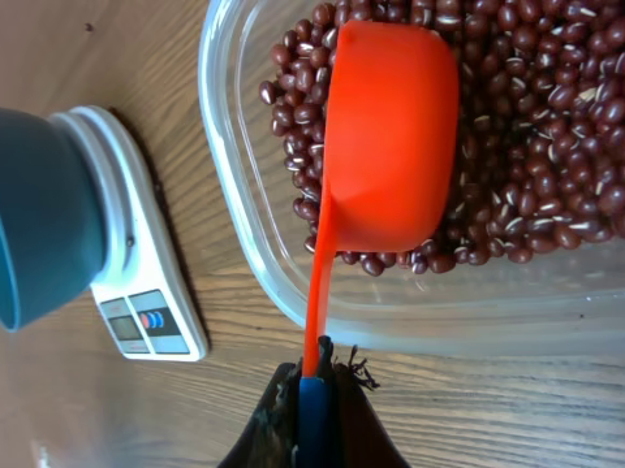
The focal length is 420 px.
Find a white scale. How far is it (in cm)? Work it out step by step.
Position in the image: (138, 286)
Endpoints: (79, 107), (163, 358)
Apparent span = sqrt((163 - 79)^2 + (358 - 107)^2) = 265 px
Actual span: about 21.0 cm
Depth = focal length * actual span / apparent span = 420 * 21.0 / 265 = 33.3 cm
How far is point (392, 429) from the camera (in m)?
0.220
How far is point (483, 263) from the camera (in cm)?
12.6
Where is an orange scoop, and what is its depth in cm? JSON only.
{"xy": [392, 96], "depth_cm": 9.4}
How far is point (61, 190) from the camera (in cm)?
27.3
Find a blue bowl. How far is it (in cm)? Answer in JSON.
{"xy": [13, 170], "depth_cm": 25.1}
